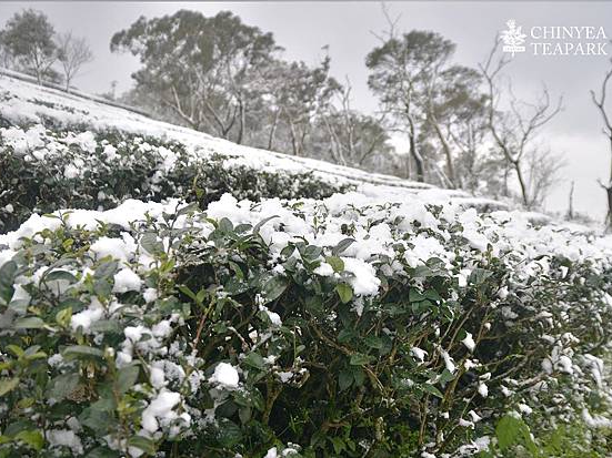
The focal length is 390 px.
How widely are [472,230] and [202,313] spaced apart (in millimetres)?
1521

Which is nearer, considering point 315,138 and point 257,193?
point 257,193

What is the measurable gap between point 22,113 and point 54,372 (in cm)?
457

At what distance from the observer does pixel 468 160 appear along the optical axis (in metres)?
25.8

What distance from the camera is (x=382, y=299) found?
4.25ft

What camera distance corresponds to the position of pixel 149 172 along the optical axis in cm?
310

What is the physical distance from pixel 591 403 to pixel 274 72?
22.2m

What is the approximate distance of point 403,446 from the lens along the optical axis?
1.63 m

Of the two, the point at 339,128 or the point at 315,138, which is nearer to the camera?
the point at 339,128

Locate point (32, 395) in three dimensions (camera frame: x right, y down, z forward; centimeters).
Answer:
(-57, 35, 81)

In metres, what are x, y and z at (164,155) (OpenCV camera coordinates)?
(-1.15, -0.60, 3.20)

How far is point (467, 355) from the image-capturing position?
5.42 ft

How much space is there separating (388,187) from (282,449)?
19.6 ft

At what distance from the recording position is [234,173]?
3.68 meters

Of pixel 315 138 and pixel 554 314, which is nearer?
pixel 554 314

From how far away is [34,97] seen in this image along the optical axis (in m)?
6.81

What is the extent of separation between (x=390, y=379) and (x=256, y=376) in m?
0.56

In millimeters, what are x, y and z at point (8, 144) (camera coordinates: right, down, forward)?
(-1851, -525, 2418)

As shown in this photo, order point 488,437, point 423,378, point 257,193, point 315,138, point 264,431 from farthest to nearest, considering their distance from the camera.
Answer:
point 315,138 > point 257,193 > point 488,437 > point 423,378 > point 264,431

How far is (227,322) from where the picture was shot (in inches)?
43.7

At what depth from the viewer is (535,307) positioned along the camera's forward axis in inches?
79.2

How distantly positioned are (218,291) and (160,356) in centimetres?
22

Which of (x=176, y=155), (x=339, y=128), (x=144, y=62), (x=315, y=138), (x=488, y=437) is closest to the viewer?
(x=488, y=437)
